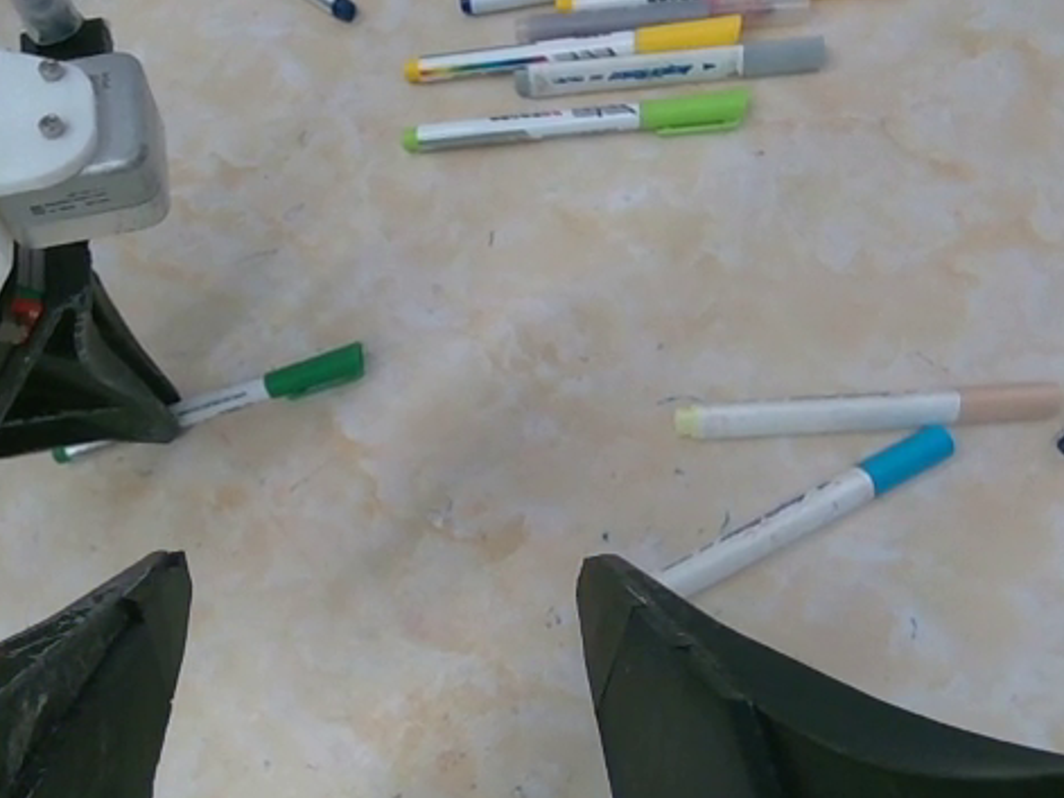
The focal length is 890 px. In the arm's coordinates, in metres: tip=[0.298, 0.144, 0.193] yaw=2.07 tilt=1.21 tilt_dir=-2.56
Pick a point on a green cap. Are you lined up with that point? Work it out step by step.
Green cap: pixel (712, 114)
Where the gripper would land if lowered straight down: (501, 668)
Gap right in the image ~ 0.092 m
Gap up in the image ~ 0.212 m
Image right, in the arm's axes = (cos(yaw), sin(yaw)) = (cos(2.07), sin(2.07)) = (-0.479, 0.878)
Image up, in the arm's axes = (-sin(yaw), cos(yaw)) = (-0.878, -0.479)
Move = gap right * image right + gap up * image up = 0.092 * (-0.479, 0.878) + 0.212 * (-0.878, -0.479) = (-0.230, -0.021) m
New position = tip + move = (0.298, 0.144) + (-0.230, -0.021) = (0.068, 0.123) m
Distance to move = sqrt((-0.230)**2 + (-0.021)**2) = 0.231 m
Lined up (within 0.02 m)? 0.231 >= 0.02, so no
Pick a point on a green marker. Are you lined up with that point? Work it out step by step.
Green marker: pixel (330, 369)
Where the gripper would land if lowered straight down: (501, 668)
Gap right in the image ~ -0.064 m
Gap up in the image ~ 0.117 m
Image right, in the arm's axes = (cos(yaw), sin(yaw)) = (cos(2.07), sin(2.07)) = (-0.479, 0.878)
Image up, in the arm's axes = (-sin(yaw), cos(yaw)) = (-0.878, -0.479)
Move = gap right * image right + gap up * image up = -0.064 * (-0.479, 0.878) + 0.117 * (-0.878, -0.479) = (-0.072, -0.112) m
New position = tip + move = (0.298, 0.144) + (-0.072, -0.112) = (0.226, 0.032) m
Distance to move = sqrt((-0.072)**2 + (-0.112)**2) = 0.133 m
Lined up (within 0.02 m)? 0.133 >= 0.02, so no
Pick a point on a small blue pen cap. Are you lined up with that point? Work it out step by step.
Small blue pen cap: pixel (929, 448)
Where the gripper would land if lowered straight down: (501, 668)
Gap right in the image ~ 0.148 m
Gap up in the image ~ 0.069 m
Image right, in the arm's axes = (cos(yaw), sin(yaw)) = (cos(2.07), sin(2.07)) = (-0.479, 0.878)
Image up, in the arm's axes = (-sin(yaw), cos(yaw)) = (-0.878, -0.479)
Move = gap right * image right + gap up * image up = 0.148 * (-0.479, 0.878) + 0.069 * (-0.878, -0.479) = (-0.131, 0.097) m
New position = tip + move = (0.298, 0.144) + (-0.131, 0.097) = (0.167, 0.241) m
Distance to move = sqrt((-0.131)**2 + 0.097**2) = 0.163 m
Lined up (within 0.02 m)? 0.163 >= 0.02, so no
